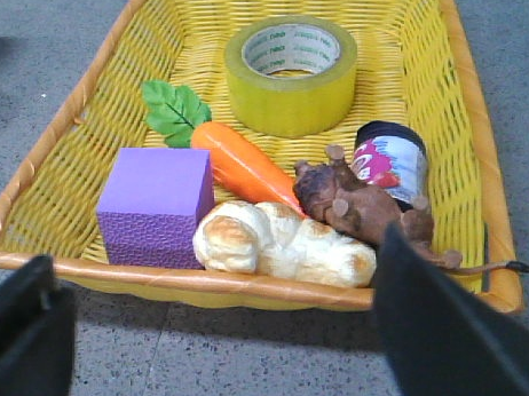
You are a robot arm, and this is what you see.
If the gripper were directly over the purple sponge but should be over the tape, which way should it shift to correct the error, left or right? right
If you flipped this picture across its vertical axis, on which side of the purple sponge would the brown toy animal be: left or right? left
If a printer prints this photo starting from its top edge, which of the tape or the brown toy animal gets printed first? the tape
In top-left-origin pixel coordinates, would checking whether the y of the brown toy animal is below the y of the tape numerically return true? no
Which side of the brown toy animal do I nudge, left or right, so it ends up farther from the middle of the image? left
